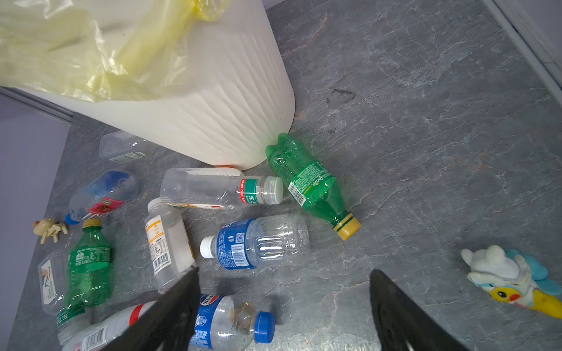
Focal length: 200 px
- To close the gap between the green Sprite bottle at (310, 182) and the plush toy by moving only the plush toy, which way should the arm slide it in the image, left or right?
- left
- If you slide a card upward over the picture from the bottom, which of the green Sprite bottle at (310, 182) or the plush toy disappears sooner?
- the plush toy
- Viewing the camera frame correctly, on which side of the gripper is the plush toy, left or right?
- right
